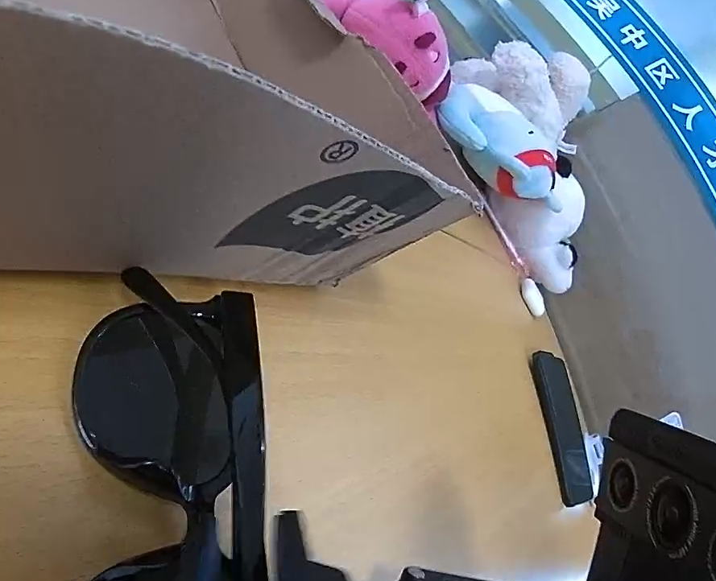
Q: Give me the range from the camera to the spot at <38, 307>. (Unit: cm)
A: 12.3 centimetres
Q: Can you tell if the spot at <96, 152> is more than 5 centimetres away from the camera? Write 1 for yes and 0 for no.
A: 1
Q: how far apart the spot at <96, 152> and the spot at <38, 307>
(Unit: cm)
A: 6.3 centimetres
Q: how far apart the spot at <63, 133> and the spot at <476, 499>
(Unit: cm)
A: 29.6 centimetres
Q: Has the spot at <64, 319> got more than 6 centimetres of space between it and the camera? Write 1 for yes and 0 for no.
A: 1
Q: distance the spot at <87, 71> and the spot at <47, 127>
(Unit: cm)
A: 1.5 centimetres
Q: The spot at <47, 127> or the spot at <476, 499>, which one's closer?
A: The spot at <47, 127>
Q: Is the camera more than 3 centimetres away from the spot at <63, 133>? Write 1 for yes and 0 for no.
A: 1
